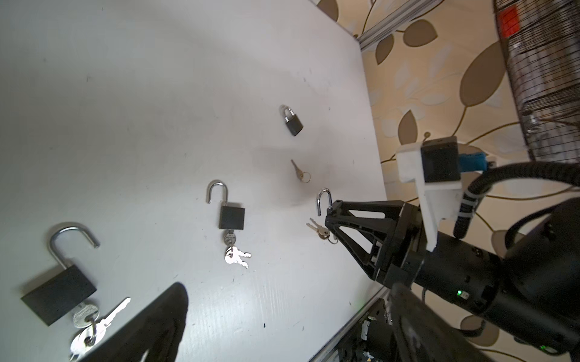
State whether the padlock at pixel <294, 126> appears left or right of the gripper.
Aligning the TCP with the padlock at pixel <294, 126> requires a shift to the right.
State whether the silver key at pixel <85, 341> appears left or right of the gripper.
Aligning the TCP with the silver key at pixel <85, 341> requires a shift to the left.
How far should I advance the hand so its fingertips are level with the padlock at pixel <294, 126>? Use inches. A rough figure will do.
Projected onto the approach axis, the distance from the fingertips to the padlock at pixel <294, 126> comes to 13 in.
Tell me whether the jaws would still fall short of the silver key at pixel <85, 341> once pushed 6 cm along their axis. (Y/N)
N
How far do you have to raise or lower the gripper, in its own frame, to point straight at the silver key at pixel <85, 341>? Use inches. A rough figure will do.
The gripper's vertical error to the silver key at pixel <85, 341>, expressed in its own frame, is 4 in down.
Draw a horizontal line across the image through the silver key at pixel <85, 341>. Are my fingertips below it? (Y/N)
N.
